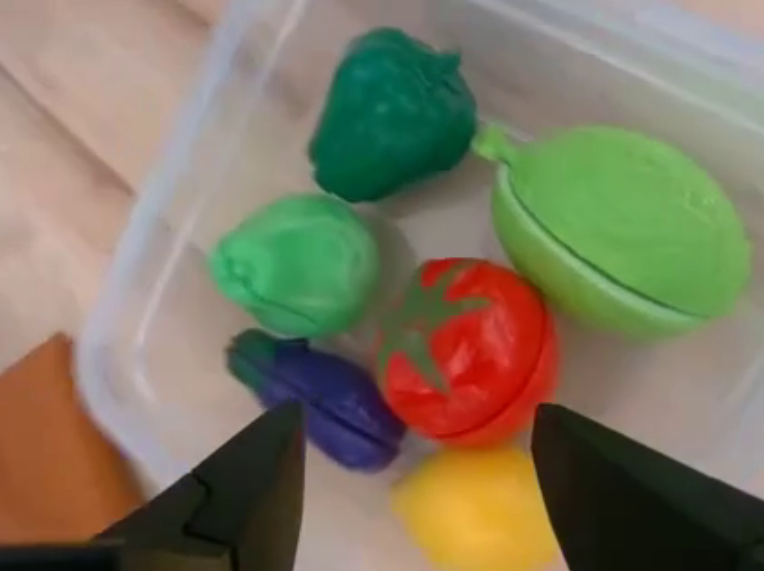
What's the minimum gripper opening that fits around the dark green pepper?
4.4 cm
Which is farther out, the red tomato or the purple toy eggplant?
the purple toy eggplant
